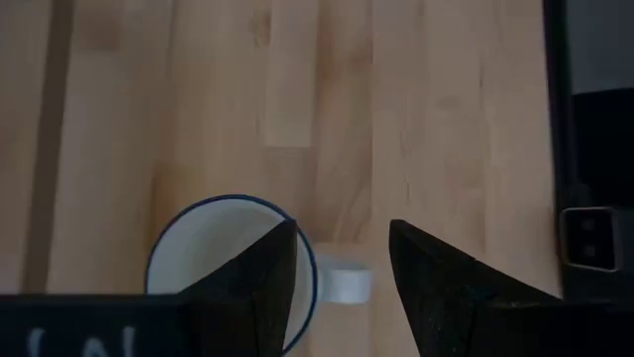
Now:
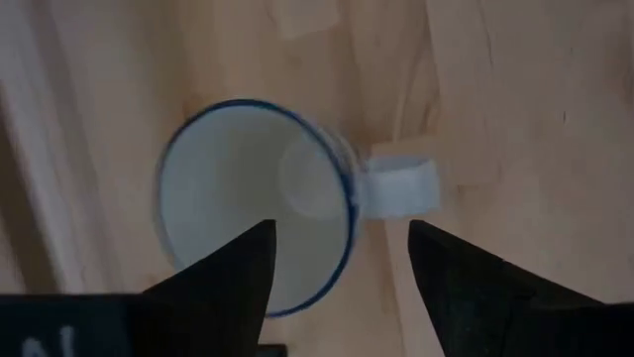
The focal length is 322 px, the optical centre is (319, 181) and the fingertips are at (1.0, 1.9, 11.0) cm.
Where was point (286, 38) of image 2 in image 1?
[267, 145]
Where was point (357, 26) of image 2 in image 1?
[323, 154]
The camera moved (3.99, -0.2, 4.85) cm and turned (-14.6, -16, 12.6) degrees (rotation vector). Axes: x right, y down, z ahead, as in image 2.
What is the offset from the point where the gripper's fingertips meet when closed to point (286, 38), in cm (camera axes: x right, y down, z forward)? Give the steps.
In image 1: (267, 145)
Lens distortion: small
With the camera's turn undone = (267, 145) rotated by (14.6, 16, -12.6) degrees = (341, 62)
Shift in x = 341 - 286 = 55 px
Pixels from centre = 341 - 319 = 22 px
Depth = (focal length × move right - pixels from centre × move ahead) / shift = (322 × 3.99 - 22 × 4.85) / 55 = (1284.78 - 106.7) / 55 = 1178.08 / 55 = 21.4 cm
Right of the camera = (x - centre x) × depth / focal length = (286 - 319) × 21.4 / 322 = -2.2 cm
Down from the camera = (y - centre y) × depth / focal length = (38 - 181) × 21.4 / 322 = -9.5 cm
From the fingertips = (right, down, depth) - fingertips = (-2.2, -9.5, 21.4) - (1.0, 1.9, 11.0) = (-3.2, -11.4, 10.4) cm
Would the fingertips close on that exact spot? no
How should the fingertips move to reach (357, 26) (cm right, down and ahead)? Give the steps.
In image 1: (323, 154)
Lens distortion: small
With the camera's turn undone = (323, 154) rotated by (14.6, 16, -12.6) degrees = (402, 54)
Shift in x = 402 - 357 = 45 px
Pixels from centre = 402 - 319 = 83 px
Depth = (focal length × move right - pixels from centre × move ahead) / shift = (322 × 3.99 - 83 × 4.85) / 45 = (1284.78 - 402.55) / 45 = 882.23 / 45 = 19.6 cm
Right of the camera = (x - centre x) × depth / focal length = (357 - 319) × 19.6 / 322 = 2.3 cm
Down from the camera = (y - centre y) × depth / focal length = (26 - 181) × 19.6 / 322 = -9.4 cm
From the fingertips = (right, down, depth) - fingertips = (2.3, -9.4, 19.6) - (1.0, 1.9, 11.0) = (1.3, -11.3, 8.6) cm
Would the fingertips close on that exact spot? no
